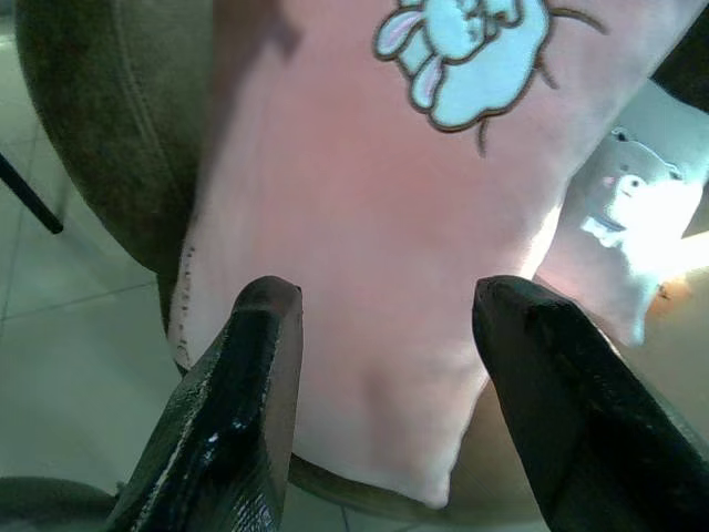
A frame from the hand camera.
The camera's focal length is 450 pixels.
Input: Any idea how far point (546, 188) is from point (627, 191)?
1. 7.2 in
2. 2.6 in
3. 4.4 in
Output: 1.
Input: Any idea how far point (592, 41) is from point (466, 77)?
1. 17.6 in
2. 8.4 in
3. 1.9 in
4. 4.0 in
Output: 3.
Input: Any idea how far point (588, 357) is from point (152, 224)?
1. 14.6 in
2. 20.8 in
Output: 1.
